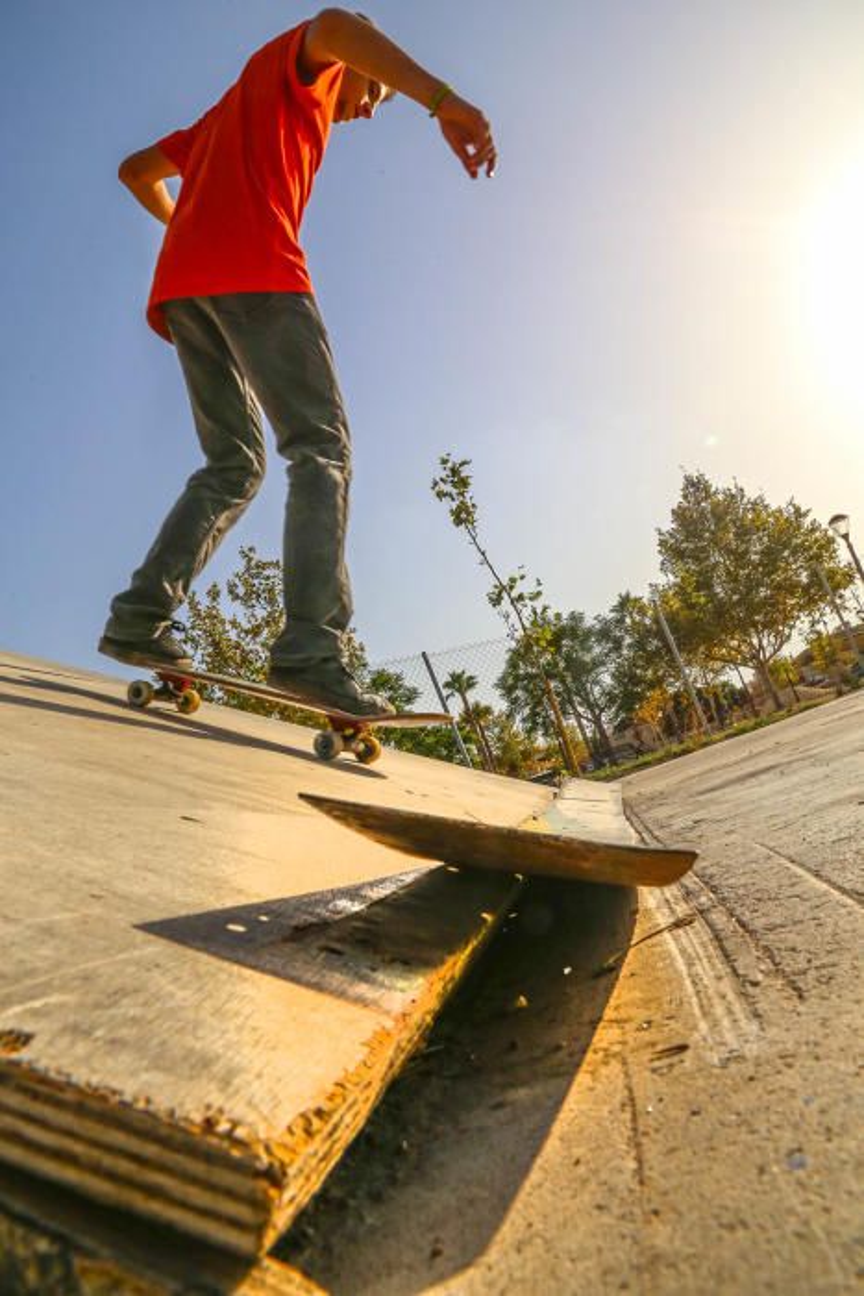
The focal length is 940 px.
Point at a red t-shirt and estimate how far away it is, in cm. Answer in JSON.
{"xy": [245, 182], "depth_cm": 200.0}
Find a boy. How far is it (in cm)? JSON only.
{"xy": [267, 332], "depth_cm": 193.4}
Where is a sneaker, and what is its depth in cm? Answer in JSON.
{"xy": [328, 687], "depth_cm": 195.1}
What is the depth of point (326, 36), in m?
1.915
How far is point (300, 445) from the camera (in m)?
1.962
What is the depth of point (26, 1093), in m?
0.623
